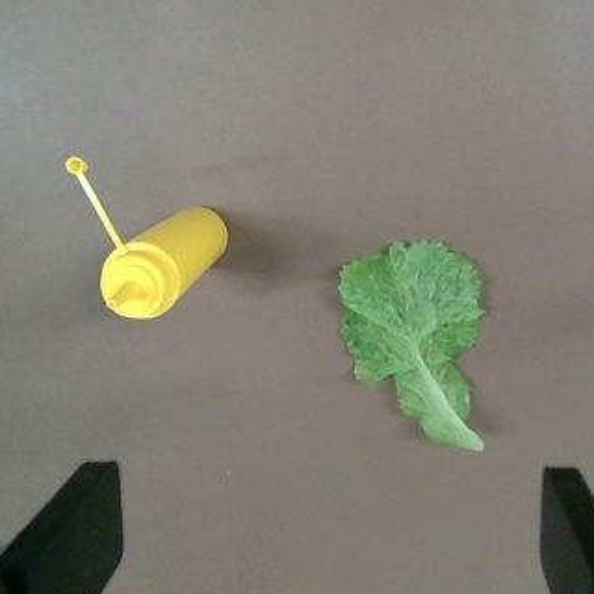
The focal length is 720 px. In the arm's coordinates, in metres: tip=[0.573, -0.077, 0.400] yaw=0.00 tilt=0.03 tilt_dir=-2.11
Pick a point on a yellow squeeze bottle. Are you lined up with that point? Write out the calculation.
Yellow squeeze bottle: pixel (154, 266)
Going straight down, the gripper lands at: (375, 224)
Gap right in the picture ≈ -0.125 m
Gap up in the picture ≈ -0.001 m
Picture right, in the arm's axes = (cos(yaw), sin(yaw)) = (cos(0.00), sin(0.00)) = (1.000, 0.000)
Picture up, in the arm's axes = (-sin(yaw), cos(yaw)) = (0.000, 1.000)
Move = gap right * picture right + gap up * picture up = -0.125 * (1.000, 0.000) + (-0.001) * (0.000, 1.000) = (-0.125, -0.001) m
Goal = tip + move = (0.573, -0.077) + (-0.125, -0.001) = (0.448, -0.078) m
Distance to move = sqrt((-0.125)^2 + (-0.001)^2) = 0.125 m
Lined up (within 0.02 m)? 0.125 >= 0.02, so no
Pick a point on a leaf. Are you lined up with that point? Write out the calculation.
Leaf: pixel (411, 294)
Going straight down, the gripper lands at: (375, 224)
Gap right in the picture ≈ 0.027 m
Gap up in the picture ≈ -0.051 m
Picture right, in the arm's axes = (cos(yaw), sin(yaw)) = (cos(0.00), sin(0.00)) = (1.000, 0.000)
Picture up, in the arm's axes = (-sin(yaw), cos(yaw)) = (0.000, 1.000)
Move = gap right * picture right + gap up * picture up = 0.027 * (1.000, 0.000) + (-0.051) * (0.000, 1.000) = (0.027, -0.051) m
Goal = tip + move = (0.573, -0.077) + (0.027, -0.051) = (0.600, -0.128) m
Distance to move = sqrt(0.027^2 + (-0.051)^2) = 0.058 m
Lined up (within 0.02 m)? 0.058 >= 0.02, so no
